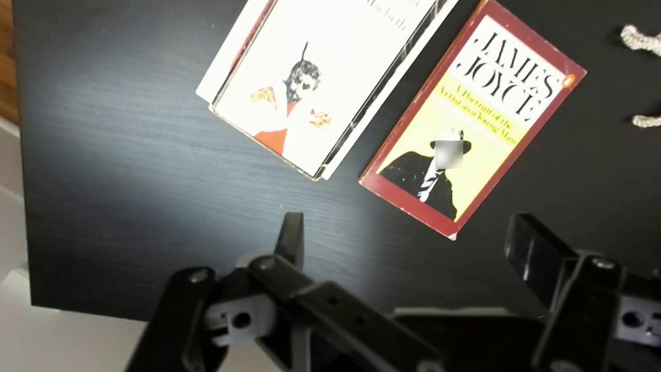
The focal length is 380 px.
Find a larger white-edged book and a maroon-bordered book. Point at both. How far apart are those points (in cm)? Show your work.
Larger white-edged book: at (224, 59), depth ≈ 31.8 cm
Maroon-bordered book: at (473, 123), depth ≈ 32.9 cm
Gap across the image ≈ 21.9 cm
Depth gap = 32.9 − 31.8 = 1.1 cm
Total distance = √(gap across the image² + depth gap²) = √(21.9² + 1.1²) = 21.9 cm
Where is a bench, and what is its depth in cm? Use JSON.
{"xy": [362, 243], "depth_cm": 37.6}
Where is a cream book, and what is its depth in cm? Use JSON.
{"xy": [338, 67], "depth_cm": 31.8}
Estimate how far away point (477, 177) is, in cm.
34.6
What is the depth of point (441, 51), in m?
0.32
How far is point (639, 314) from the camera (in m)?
0.11
